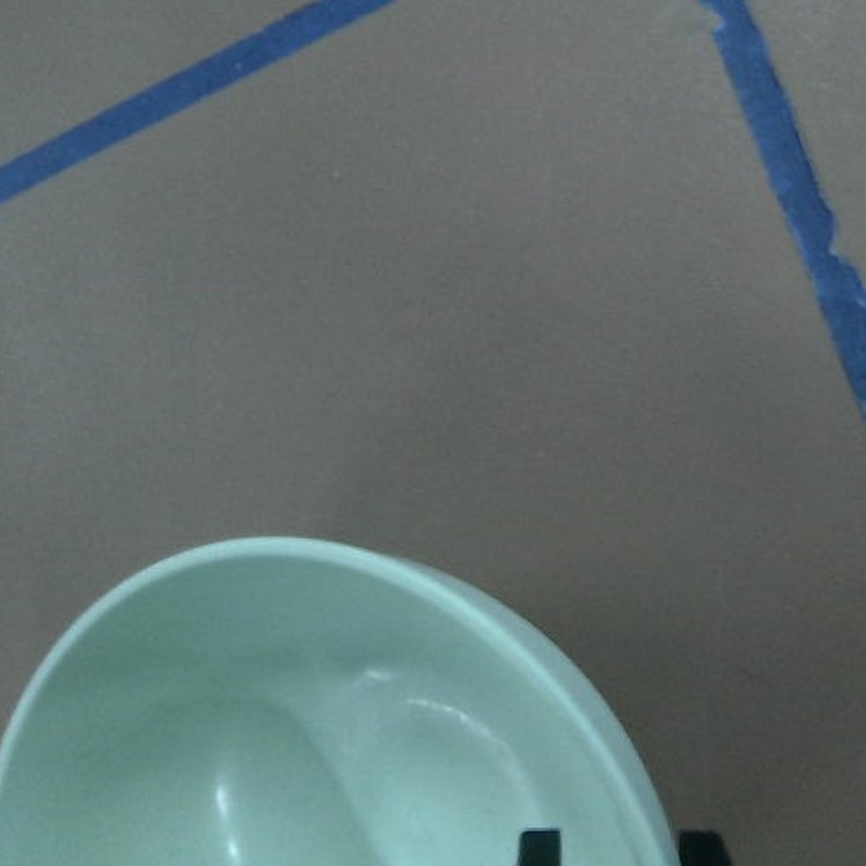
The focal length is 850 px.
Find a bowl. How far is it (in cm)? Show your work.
Location: (271, 700)
Edges: (21, 702), (603, 702)
Span in pixels = 603 - 21 = 582 px
Actual span ≈ 11.4 cm
Depth = focal length * actual span / span in pixels = 850 * 11.4 / 582 = 16.6 cm
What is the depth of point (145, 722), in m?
0.17
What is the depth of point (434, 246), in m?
0.20
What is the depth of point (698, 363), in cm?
18.4
